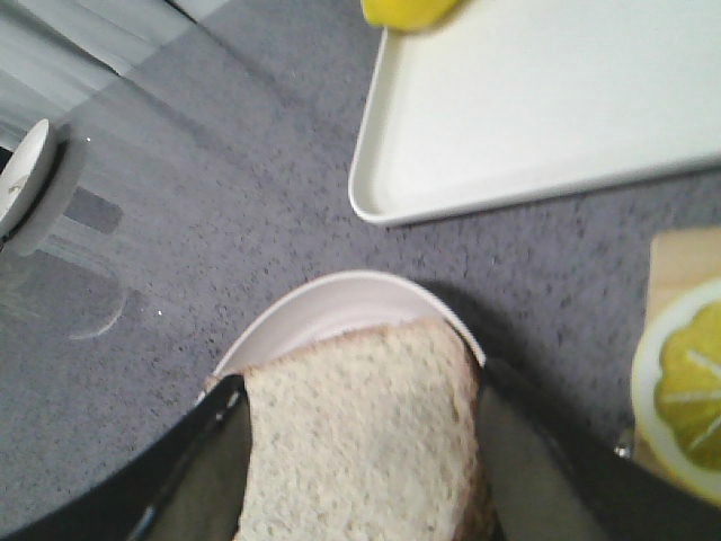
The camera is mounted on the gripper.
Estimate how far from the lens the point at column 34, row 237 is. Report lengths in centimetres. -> Close to 73.7 centimetres.
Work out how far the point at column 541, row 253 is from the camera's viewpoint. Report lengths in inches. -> It's roughly 8.5 inches from the lens.
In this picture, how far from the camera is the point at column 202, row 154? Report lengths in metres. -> I'd say 0.479 metres.
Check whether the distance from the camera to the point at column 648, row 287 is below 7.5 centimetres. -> no
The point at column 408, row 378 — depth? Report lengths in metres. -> 0.180 metres.
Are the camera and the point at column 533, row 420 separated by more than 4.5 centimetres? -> yes
